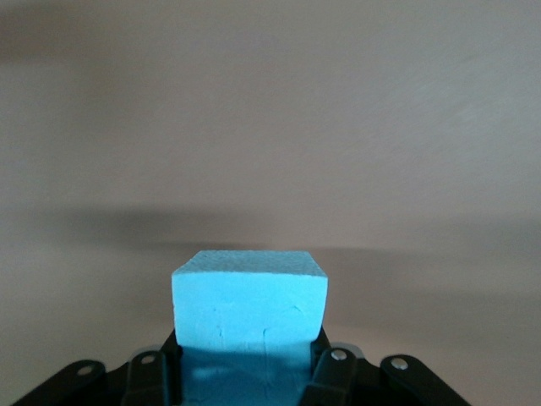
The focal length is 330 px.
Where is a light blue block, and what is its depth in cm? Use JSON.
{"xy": [248, 308], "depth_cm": 11.9}
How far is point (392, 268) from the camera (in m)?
0.264
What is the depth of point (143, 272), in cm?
28.8
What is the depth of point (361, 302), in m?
0.269
